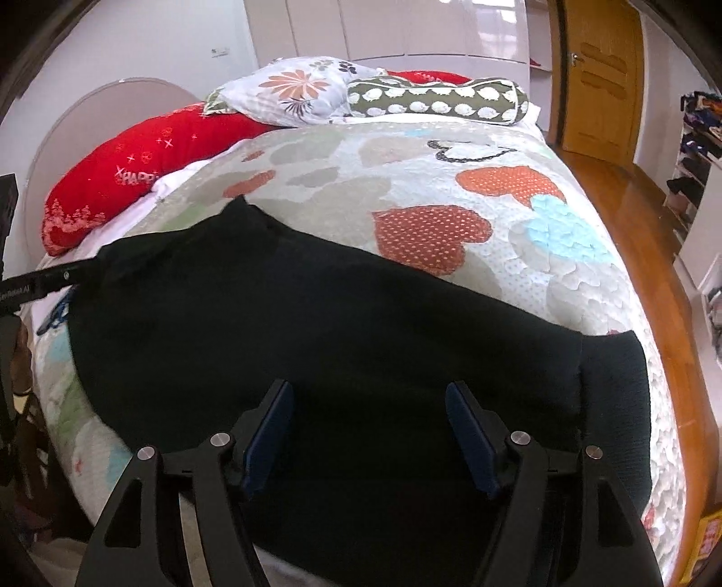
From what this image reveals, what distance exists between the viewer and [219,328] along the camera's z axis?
0.493 feet

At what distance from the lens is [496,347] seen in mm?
122

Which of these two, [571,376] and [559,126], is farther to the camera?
[559,126]

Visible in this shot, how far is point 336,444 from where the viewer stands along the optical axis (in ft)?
0.344

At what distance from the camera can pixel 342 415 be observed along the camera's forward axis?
0.112m

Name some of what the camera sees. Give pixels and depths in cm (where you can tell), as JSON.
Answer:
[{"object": "wooden door", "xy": [596, 77]}, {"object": "green spotted bolster", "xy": [433, 102], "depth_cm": 45.7}, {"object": "red pillow", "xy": [136, 158]}, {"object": "floral pillow", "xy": [293, 90], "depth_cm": 53.6}]

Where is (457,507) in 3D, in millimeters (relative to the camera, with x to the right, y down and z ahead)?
(34, 75, 82)

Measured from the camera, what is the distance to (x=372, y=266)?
0.547ft

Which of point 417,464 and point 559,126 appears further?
point 559,126

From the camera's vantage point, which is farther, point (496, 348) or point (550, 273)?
point (550, 273)

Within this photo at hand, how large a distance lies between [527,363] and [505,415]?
28mm

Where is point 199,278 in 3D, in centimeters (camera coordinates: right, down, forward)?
(-12.9, -2.5, 18.4)

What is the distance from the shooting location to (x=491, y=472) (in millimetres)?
64

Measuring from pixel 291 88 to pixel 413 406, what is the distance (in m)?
0.787

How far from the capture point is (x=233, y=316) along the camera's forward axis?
0.155m

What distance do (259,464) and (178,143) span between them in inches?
33.96

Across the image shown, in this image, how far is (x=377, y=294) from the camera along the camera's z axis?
15.2cm

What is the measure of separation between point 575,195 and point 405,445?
0.976ft
